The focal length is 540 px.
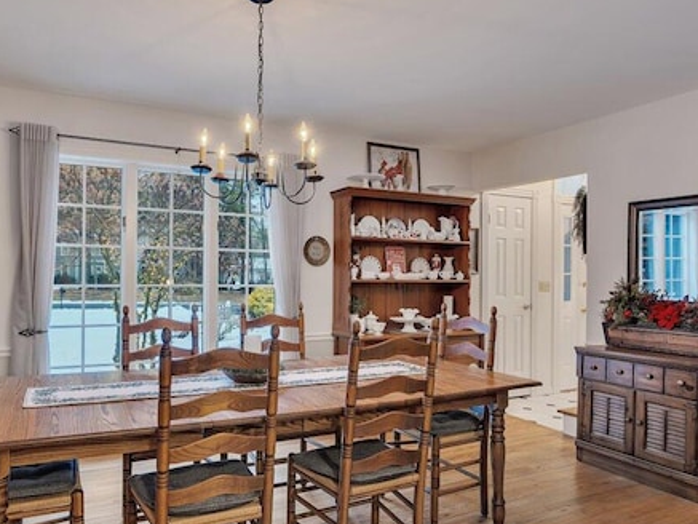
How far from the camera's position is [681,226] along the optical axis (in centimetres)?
409

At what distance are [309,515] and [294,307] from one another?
7.26 ft

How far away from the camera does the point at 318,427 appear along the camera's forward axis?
2.45 meters

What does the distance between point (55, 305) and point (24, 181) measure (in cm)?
91

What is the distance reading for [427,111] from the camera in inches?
170

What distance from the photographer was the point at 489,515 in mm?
3140

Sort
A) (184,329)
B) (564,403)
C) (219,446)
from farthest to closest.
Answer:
(564,403) > (184,329) > (219,446)

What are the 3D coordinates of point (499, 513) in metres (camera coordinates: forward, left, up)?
(2.83, -0.75, -1.28)

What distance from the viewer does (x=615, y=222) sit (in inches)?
178

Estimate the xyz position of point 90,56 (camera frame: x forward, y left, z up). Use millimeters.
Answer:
(3067, 1515, 1201)

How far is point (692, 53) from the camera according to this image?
3.37 m

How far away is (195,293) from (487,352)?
230 centimetres

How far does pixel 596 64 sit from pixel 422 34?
3.95ft

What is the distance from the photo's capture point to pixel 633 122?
440 cm

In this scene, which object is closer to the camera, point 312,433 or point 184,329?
point 312,433

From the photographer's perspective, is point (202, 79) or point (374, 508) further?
point (202, 79)

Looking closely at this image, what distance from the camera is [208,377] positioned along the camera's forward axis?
2738mm

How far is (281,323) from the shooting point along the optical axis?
342 cm

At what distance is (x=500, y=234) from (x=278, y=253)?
101 inches

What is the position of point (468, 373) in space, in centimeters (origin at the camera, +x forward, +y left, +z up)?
(313, -66, -62)

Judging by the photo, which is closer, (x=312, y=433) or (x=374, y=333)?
(x=312, y=433)

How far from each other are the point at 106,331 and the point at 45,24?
219 cm

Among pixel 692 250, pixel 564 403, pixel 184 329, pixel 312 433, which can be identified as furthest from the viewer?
pixel 564 403
